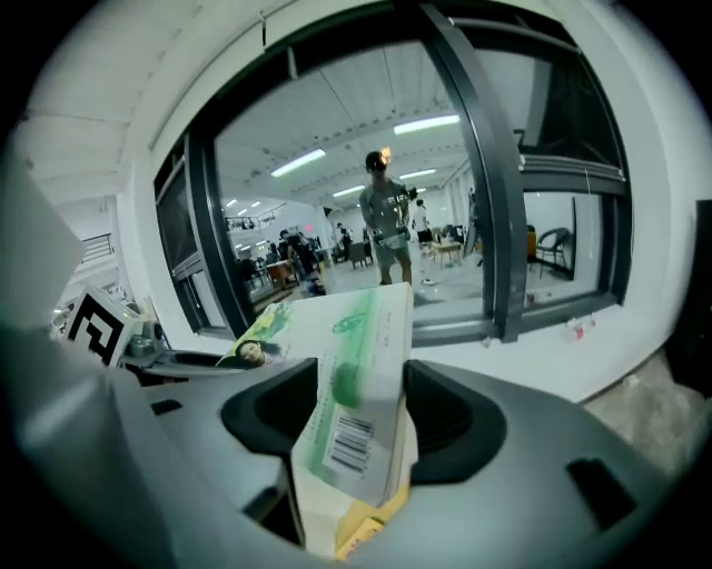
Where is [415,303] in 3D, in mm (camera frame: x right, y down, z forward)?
(375, 162, 1134)

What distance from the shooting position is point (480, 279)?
2250 millimetres

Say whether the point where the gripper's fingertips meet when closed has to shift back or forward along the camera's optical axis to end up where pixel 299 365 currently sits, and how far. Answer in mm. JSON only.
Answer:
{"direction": "back", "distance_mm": 26}

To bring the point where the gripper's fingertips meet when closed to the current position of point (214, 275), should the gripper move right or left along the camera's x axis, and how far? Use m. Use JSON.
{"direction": "left", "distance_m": 0.986}

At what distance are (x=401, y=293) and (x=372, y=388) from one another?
0.063 meters

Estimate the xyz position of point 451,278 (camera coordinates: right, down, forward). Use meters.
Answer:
(1.462, -0.041, 2.556)

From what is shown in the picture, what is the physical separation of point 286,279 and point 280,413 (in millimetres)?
4575

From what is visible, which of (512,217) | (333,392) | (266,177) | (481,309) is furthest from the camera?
(266,177)

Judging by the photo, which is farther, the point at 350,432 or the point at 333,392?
the point at 333,392

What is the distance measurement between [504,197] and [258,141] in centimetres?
325.1

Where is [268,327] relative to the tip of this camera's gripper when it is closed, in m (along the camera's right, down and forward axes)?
(-0.104, 0.003, 0.074)

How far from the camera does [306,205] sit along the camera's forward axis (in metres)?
4.606

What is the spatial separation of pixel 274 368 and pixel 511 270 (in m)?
0.724

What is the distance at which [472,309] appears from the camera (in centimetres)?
82.1

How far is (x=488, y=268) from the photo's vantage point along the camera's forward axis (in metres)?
0.662

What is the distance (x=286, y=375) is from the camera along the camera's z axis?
0.069m

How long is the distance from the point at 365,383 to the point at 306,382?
3.8cm

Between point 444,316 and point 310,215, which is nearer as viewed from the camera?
point 444,316

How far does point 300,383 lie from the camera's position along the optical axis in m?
0.075

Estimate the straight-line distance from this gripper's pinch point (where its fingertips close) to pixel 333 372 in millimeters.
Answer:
21

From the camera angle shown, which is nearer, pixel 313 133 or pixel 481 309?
pixel 481 309

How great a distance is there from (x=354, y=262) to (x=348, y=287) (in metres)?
1.905

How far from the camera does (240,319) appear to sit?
1.064 meters

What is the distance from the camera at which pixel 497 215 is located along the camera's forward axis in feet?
1.663

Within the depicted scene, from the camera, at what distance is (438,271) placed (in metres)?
3.042

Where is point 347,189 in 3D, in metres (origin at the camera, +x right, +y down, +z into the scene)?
(-0.419, -2.675, 4.517)

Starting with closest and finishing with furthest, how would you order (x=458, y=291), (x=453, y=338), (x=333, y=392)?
(x=333, y=392) → (x=453, y=338) → (x=458, y=291)
